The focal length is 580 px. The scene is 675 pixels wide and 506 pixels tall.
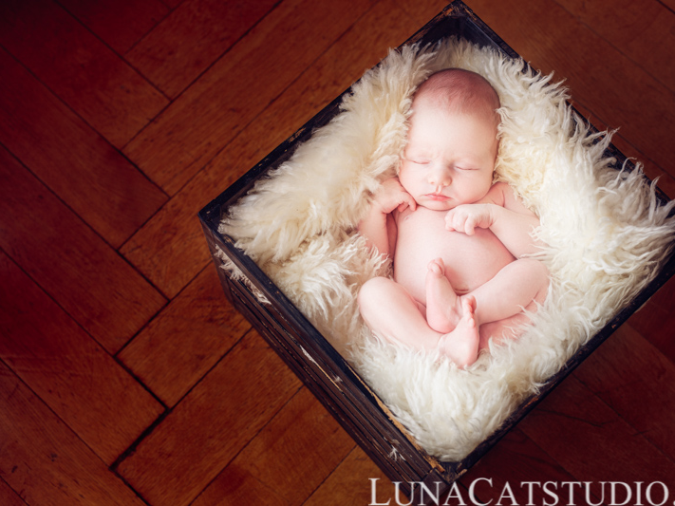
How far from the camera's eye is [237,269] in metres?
0.74

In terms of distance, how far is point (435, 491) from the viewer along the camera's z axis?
27.1 inches

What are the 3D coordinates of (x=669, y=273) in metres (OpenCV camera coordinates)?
(0.40, 0.03, 0.68)

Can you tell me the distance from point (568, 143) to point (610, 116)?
39 cm

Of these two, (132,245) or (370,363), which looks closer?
(370,363)

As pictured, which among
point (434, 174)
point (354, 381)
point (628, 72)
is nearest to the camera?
point (354, 381)

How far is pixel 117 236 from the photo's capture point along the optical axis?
103 cm

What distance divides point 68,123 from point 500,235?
0.82m

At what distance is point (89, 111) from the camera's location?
43.0 inches

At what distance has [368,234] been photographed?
31.7 inches

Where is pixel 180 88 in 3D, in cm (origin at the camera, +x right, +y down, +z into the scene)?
(-30, -31, 110)

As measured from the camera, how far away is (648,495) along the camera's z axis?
0.92m

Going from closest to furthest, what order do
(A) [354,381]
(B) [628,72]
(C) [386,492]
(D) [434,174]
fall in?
(A) [354,381]
(D) [434,174]
(C) [386,492]
(B) [628,72]

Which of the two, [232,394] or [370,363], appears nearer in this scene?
[370,363]

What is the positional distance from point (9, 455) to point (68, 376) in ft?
0.48

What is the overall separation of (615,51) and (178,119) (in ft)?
2.79

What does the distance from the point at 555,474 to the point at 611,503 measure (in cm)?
10

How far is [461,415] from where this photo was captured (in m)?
0.68

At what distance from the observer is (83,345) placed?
981mm

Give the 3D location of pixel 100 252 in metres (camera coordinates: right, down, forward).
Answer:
(-0.42, 0.00, 1.02)

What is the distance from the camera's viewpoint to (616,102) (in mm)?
1081

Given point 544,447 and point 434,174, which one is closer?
point 434,174

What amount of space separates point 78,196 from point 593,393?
3.16ft
